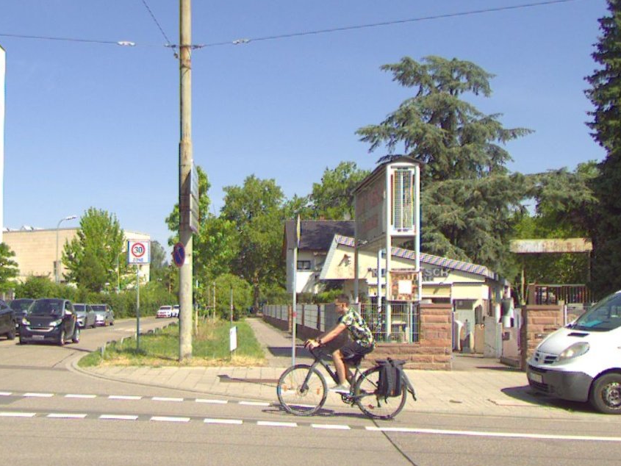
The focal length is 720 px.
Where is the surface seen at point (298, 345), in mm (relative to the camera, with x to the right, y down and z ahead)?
(-423, 3388, 22896)

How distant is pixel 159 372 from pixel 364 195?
7.44 meters

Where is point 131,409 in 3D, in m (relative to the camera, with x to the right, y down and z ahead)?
(-2.48, 2.37, 9.70)

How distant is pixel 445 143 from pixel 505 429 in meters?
65.7

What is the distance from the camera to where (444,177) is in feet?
224

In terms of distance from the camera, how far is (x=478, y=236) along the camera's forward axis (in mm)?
63200

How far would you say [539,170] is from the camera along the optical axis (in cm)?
7317

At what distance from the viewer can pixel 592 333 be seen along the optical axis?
40.7 ft

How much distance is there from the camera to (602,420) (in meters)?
11.3

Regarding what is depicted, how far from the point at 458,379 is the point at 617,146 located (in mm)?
22098

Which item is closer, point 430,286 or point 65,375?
point 65,375

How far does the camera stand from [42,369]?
561 inches

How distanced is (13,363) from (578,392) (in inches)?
439

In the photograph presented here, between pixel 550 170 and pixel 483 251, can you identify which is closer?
pixel 483 251

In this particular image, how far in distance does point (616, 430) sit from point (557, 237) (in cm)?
7874

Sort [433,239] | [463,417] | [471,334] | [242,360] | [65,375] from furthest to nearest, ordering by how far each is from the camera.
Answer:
1. [433,239]
2. [471,334]
3. [242,360]
4. [65,375]
5. [463,417]

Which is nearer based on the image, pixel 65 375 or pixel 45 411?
pixel 45 411

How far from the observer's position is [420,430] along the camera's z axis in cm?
933

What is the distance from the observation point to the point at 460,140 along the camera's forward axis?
262 feet

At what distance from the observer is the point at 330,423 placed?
373 inches

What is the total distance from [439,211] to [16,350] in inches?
1884

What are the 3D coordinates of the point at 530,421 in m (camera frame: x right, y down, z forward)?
(3.01, 2.55, 10.69)

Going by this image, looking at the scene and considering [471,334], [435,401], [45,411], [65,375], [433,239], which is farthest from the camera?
[433,239]
